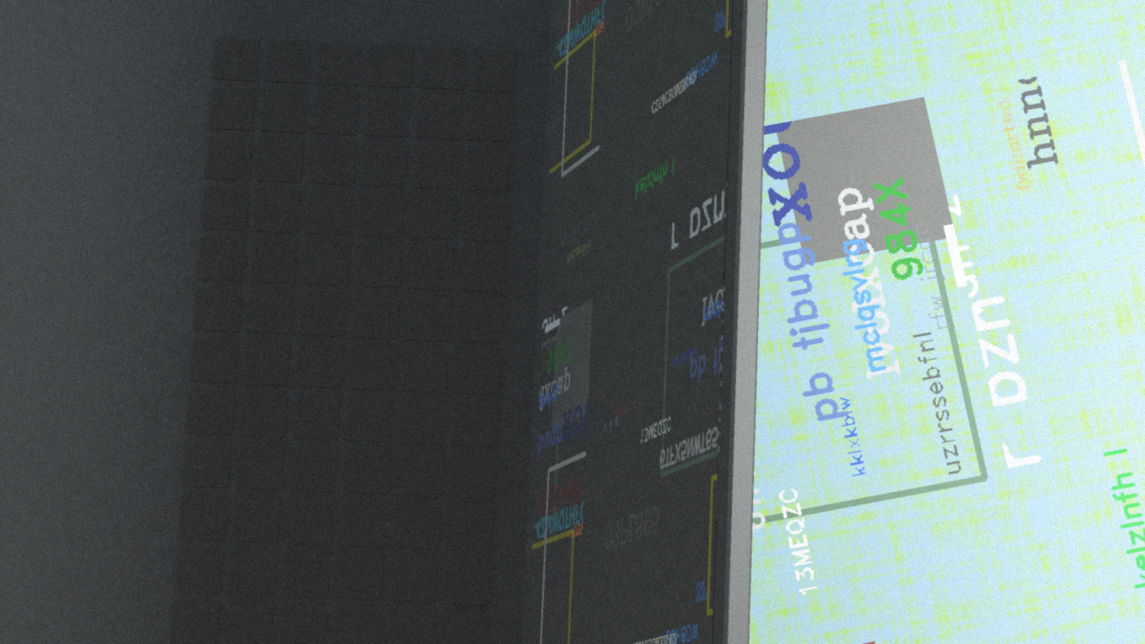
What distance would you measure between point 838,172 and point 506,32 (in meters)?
0.134

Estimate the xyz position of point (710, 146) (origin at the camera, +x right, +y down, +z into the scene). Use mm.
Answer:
(42, -54, 860)

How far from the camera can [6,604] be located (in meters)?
0.992

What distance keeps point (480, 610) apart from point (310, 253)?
14.4cm

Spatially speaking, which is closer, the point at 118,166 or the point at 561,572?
the point at 561,572

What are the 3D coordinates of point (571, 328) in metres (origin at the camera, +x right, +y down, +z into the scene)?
(0.000, 0.002, 0.973)

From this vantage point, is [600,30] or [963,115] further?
[963,115]

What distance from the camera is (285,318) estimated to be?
1.014m

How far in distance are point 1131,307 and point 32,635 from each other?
415 mm

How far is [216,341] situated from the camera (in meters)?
1.012

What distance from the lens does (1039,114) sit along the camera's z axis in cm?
104.5

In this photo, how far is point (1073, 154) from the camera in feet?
3.416

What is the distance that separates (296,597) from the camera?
99.3 centimetres

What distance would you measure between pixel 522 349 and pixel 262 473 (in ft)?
0.339

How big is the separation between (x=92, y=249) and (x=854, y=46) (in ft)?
0.959

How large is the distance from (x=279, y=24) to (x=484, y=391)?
6.27 inches

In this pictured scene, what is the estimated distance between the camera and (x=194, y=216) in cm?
102.3

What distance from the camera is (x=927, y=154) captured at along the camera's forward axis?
1.041 meters

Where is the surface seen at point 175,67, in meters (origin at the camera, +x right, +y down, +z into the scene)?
(-0.147, -0.094, 1.035)

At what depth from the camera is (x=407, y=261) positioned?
1020 mm

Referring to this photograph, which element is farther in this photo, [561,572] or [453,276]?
[453,276]
